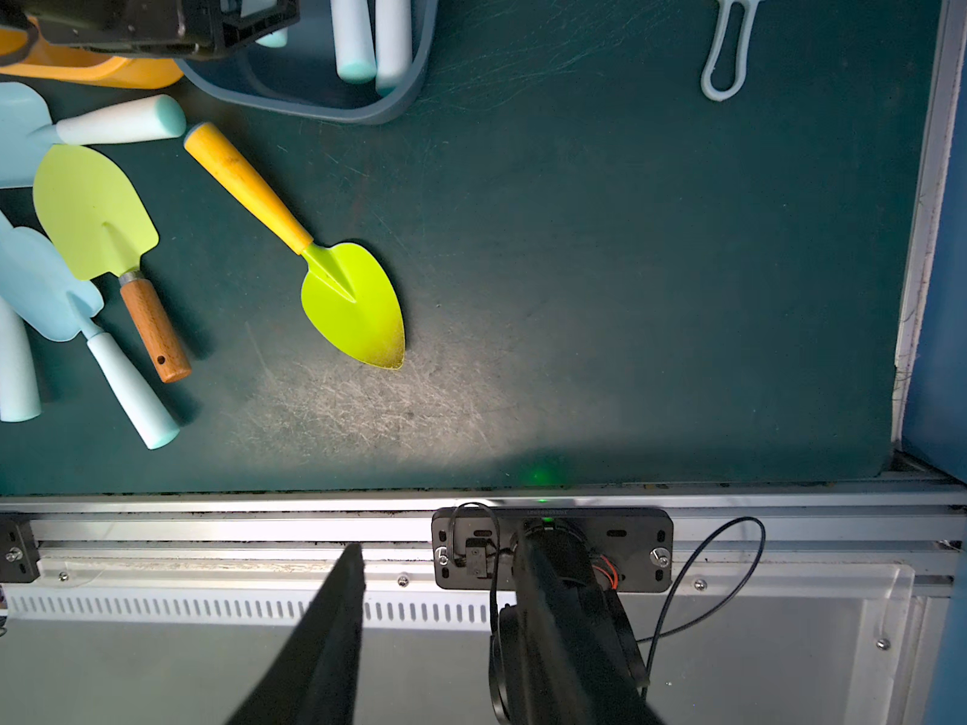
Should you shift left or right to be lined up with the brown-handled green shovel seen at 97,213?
Left, judging by the image.
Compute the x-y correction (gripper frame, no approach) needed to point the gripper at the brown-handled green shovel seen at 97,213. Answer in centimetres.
The gripper should go 27.6 centimetres left and 2.8 centimetres up.
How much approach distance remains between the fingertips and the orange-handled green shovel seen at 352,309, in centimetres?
Roughly 24.0 centimetres.
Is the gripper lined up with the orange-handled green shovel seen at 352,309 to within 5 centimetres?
no
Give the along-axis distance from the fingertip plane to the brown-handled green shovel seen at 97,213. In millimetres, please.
Close to 271 millimetres.
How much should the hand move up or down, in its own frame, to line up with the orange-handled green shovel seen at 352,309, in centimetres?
Go 3.5 centimetres down.
